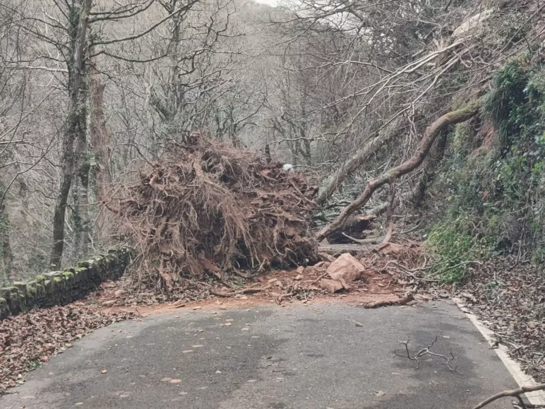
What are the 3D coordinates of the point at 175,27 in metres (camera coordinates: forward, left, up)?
(17.16, 3.45, 6.27)

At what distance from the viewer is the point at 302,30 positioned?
18.9 metres

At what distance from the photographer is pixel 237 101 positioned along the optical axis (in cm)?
2347

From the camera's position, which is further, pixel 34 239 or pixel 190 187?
pixel 34 239

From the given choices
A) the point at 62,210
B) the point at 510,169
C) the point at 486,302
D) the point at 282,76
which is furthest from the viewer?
the point at 282,76

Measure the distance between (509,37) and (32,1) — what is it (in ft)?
45.3

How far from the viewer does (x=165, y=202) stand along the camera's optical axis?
10.1 m

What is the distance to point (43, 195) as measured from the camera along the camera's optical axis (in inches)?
755

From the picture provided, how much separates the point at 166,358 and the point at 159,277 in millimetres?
3858

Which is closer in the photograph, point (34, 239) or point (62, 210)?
point (62, 210)

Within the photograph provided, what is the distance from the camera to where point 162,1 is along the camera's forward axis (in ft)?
55.4

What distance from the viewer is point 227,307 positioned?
8602mm

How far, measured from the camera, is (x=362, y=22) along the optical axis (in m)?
17.4

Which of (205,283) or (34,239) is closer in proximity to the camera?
(205,283)

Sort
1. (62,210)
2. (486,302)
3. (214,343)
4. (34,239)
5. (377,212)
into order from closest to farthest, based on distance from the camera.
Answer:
1. (214,343)
2. (486,302)
3. (62,210)
4. (377,212)
5. (34,239)

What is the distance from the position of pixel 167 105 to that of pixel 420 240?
1124 cm

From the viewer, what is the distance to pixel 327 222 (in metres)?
15.5

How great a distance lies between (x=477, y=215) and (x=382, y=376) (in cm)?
701

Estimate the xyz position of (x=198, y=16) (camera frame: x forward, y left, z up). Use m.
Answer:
(18.17, 2.79, 7.08)

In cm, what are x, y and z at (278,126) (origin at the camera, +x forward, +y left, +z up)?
(2747, -32, 444)

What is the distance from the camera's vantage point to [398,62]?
19.1 metres

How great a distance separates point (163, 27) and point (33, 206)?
10373 millimetres

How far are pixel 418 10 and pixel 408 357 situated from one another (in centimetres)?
1442
